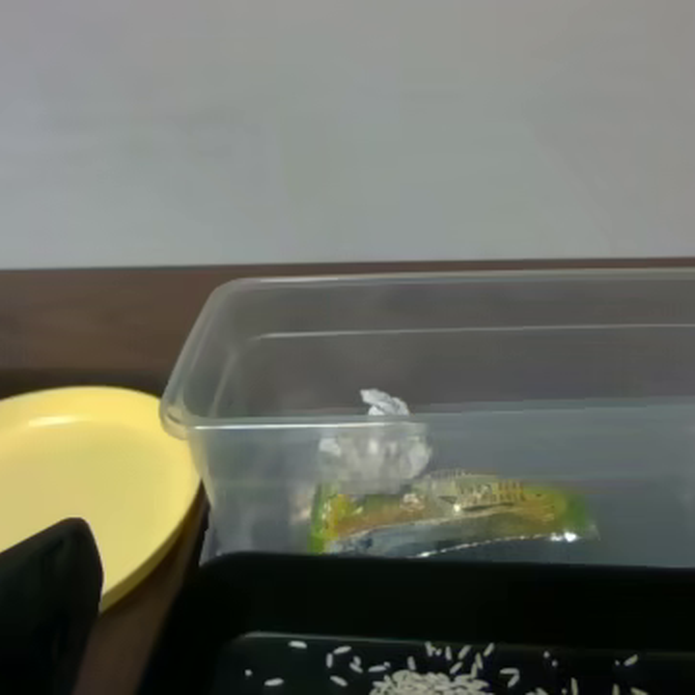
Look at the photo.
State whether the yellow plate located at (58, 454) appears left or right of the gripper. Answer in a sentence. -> In the photo, the yellow plate located at (58, 454) is found to the left of the gripper.
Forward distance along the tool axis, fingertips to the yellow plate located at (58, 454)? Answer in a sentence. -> The approach depth from the fingertips to the yellow plate located at (58, 454) is about 235 mm.
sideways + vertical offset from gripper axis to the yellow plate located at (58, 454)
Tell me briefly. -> Go 200 mm to the left and 141 mm down.
